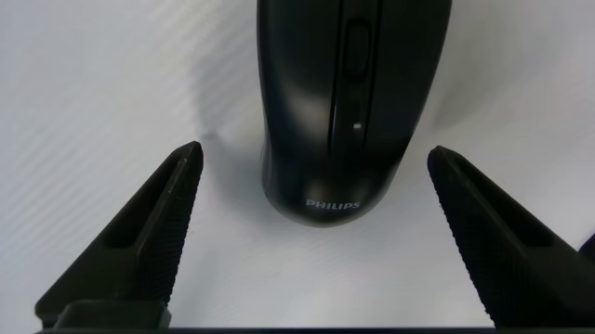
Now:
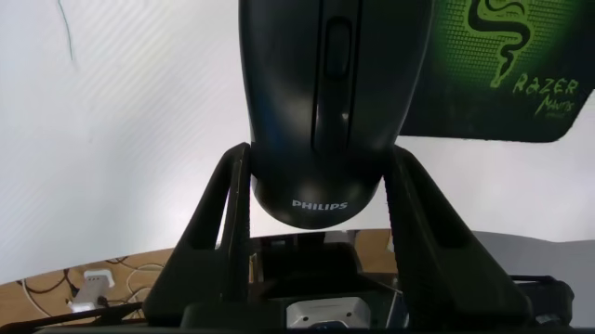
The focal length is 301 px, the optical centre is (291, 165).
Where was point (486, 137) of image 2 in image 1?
out of view
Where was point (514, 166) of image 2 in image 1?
out of view
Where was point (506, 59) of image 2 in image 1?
out of view
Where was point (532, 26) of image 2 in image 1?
out of view
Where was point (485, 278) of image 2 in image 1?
on the gripper
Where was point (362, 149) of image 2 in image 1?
on the gripper
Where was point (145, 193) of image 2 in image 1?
[297, 305]
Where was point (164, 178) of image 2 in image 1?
[327, 294]
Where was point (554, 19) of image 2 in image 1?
out of view
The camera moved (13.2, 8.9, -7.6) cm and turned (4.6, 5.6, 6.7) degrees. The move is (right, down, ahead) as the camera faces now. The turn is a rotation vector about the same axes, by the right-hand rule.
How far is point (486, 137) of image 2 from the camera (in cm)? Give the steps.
In image 1: out of view, so can't triangulate
Depth by eye ≈ 31.0 cm
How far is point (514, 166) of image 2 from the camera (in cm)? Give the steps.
In image 1: out of view, so can't triangulate
Depth by eye ≈ 33.9 cm
